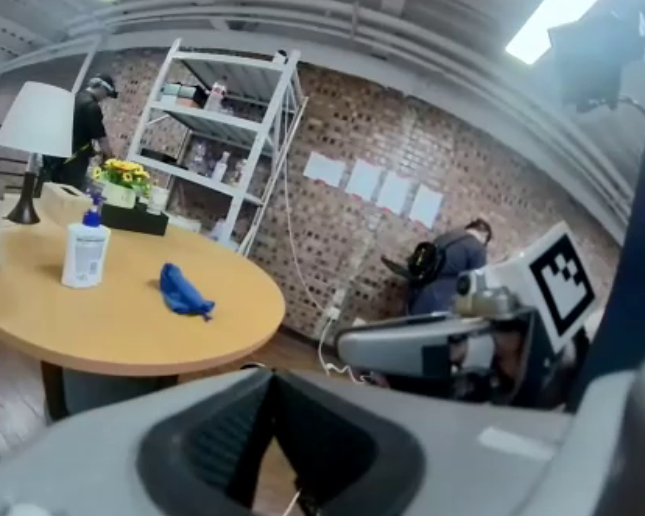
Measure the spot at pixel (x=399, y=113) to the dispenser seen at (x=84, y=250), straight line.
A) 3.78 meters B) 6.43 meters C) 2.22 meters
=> C
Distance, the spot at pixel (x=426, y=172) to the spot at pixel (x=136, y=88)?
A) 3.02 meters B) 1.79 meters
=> A
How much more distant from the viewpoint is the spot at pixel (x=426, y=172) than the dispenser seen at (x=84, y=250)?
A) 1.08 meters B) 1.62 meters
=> B
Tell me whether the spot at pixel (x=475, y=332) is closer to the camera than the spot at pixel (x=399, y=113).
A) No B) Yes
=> B
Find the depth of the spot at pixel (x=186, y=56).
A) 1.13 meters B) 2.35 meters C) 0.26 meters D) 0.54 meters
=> A
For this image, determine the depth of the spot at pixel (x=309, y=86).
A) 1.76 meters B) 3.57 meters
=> A
